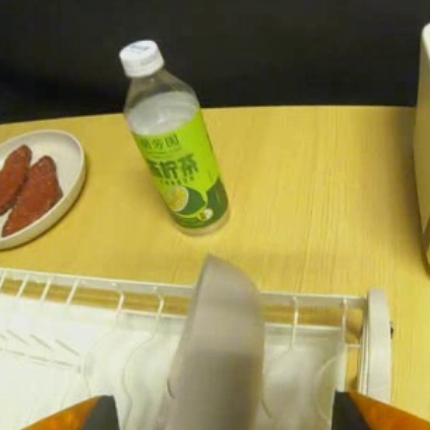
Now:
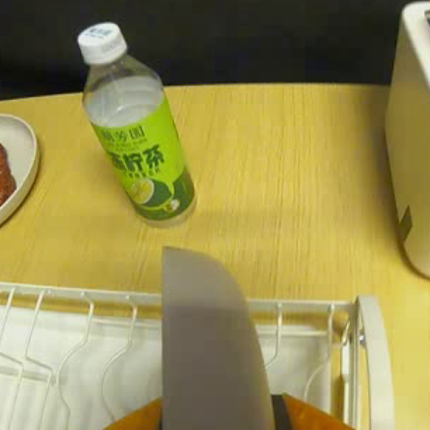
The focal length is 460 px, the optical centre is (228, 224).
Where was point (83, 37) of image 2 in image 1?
[124, 52]
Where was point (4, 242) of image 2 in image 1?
[48, 246]
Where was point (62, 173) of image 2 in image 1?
[107, 186]
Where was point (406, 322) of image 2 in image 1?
[427, 330]
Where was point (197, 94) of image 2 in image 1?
[236, 117]
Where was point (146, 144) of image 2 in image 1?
[181, 152]
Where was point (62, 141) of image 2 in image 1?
[108, 157]
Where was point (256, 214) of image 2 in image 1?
[286, 224]
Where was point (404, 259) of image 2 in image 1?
[426, 268]
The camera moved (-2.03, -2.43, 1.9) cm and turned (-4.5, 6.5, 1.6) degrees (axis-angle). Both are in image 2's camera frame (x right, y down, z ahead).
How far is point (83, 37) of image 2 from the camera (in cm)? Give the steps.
Same point in image 1: (124, 52)
Lens distortion: too large to triangulate
Depth ≈ 26.5 cm
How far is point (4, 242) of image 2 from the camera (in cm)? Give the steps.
Same point in image 1: (48, 246)
Lens distortion: too large to triangulate
Depth ≈ 42.9 cm
